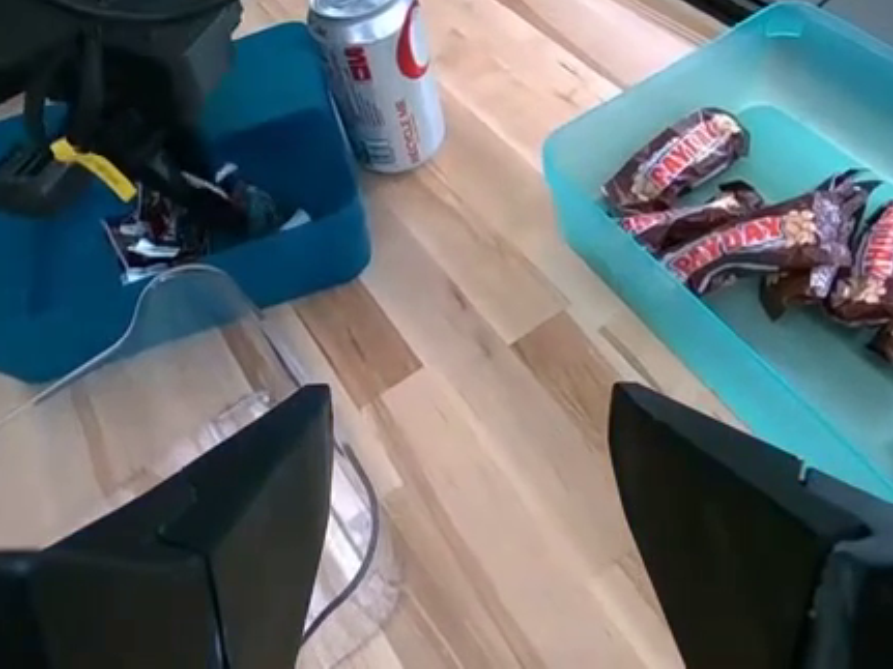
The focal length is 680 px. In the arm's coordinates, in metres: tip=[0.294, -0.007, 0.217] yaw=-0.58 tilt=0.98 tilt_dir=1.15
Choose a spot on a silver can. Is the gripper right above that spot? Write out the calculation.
Silver can: pixel (365, 19)
Where the gripper would land: (557, 628)
Gap right in the image ≈ -0.064 m
Gap up in the image ≈ 0.276 m
Image right, in the arm's axes = (cos(yaw), sin(yaw)) = (cos(-0.58), sin(-0.58)) = (0.836, -0.548)
Image up, in the arm's axes = (-sin(yaw), cos(yaw)) = (0.548, 0.836)
Move = gap right * image right + gap up * image up = -0.064 * (0.836, -0.548) + 0.276 * (0.548, 0.836) = (0.098, 0.266) m
New position = tip + move = (0.294, -0.007) + (0.098, 0.266) = (0.392, 0.259) m
Distance to move = sqrt(0.098^2 + 0.266^2) = 0.283 m
Lined up (within 0.02 m)? 0.283 >= 0.02, so no
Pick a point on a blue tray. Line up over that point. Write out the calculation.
Blue tray: pixel (844, 106)
Where the gripper would land: (557, 628)
Gap right in the image ≈ 0.195 m
Gap up in the image ≈ 0.265 m
Image right, in the arm's axes = (cos(yaw), sin(yaw)) = (cos(-0.58), sin(-0.58)) = (0.836, -0.548)
Image up, in the arm's axes = (-sin(yaw), cos(yaw)) = (0.548, 0.836)
Move = gap right * image right + gap up * image up = 0.195 * (0.836, -0.548) + 0.265 * (0.548, 0.836) = (0.308, 0.115) m
New position = tip + move = (0.294, -0.007) + (0.308, 0.115) = (0.602, 0.108) m
Distance to move = sqrt(0.308^2 + 0.115^2) = 0.329 m
Lined up before moving (within 0.02 m)? 0.329 >= 0.02, so no
